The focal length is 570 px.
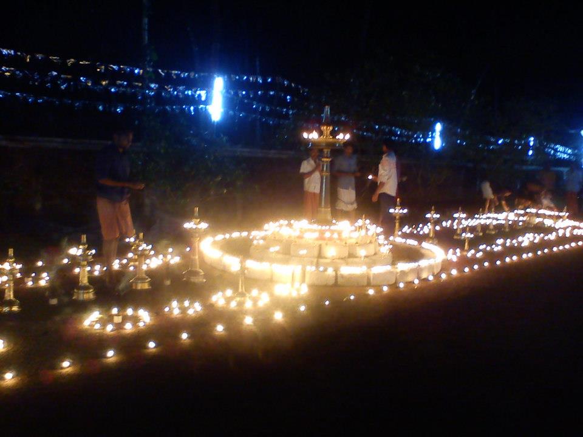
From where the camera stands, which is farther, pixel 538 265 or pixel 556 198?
pixel 556 198

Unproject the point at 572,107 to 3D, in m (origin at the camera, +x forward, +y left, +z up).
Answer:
(34.00, -16.66, 6.56)

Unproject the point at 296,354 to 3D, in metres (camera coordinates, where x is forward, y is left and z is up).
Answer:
(5.28, -0.04, -1.25)

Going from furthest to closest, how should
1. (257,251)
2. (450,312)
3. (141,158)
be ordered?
(141,158), (257,251), (450,312)

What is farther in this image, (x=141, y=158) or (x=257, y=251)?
(x=141, y=158)

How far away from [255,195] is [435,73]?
700cm

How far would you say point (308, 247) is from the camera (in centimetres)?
866

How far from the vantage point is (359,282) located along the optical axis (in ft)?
26.0

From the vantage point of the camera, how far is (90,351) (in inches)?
205

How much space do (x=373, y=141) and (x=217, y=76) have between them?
5.40 meters

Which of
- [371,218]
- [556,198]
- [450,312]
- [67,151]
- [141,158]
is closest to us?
[450,312]

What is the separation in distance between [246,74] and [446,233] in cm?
891

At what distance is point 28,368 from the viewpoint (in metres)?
4.77

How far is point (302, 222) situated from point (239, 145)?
7312mm

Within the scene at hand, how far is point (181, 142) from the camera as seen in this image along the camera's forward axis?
452 inches

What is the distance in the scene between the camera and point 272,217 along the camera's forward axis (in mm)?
15758

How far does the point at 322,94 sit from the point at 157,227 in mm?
6912

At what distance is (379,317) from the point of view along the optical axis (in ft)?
21.3

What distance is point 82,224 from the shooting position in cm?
1312

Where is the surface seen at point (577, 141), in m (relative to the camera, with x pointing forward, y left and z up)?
(32.41, -16.11, 4.37)

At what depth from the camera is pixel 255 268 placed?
322 inches

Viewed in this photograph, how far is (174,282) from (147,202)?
18.3 ft

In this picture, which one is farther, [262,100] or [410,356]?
[262,100]
